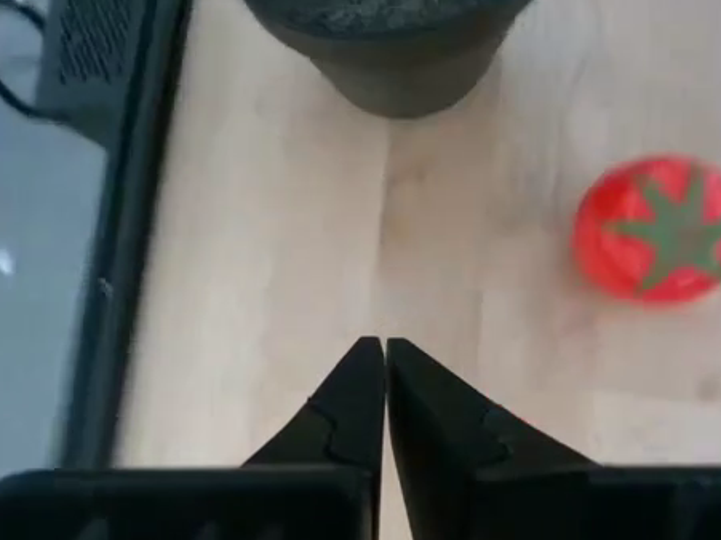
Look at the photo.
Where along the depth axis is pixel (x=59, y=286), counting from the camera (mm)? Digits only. 262
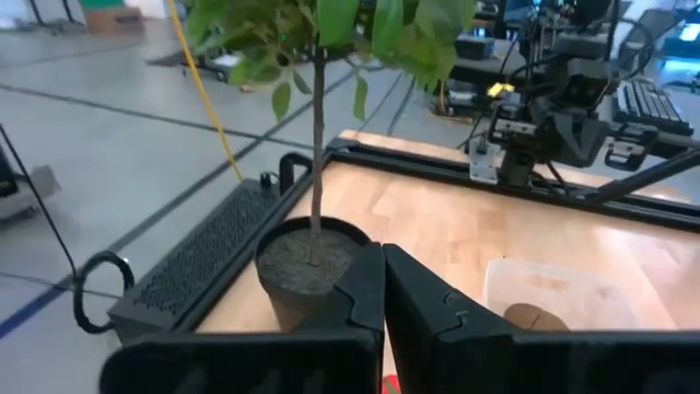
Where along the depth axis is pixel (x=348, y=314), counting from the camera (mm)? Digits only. 64
